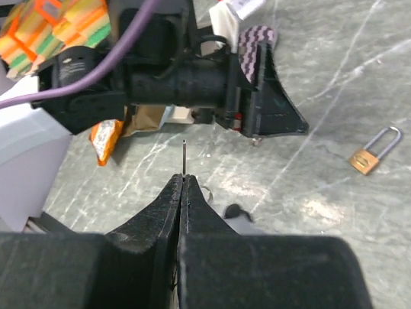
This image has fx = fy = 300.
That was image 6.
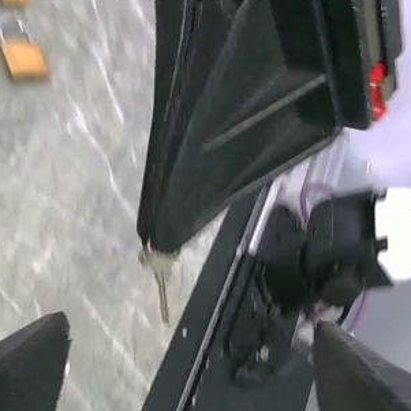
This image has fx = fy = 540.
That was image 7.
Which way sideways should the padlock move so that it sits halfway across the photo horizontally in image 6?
left

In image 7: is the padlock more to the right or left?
left

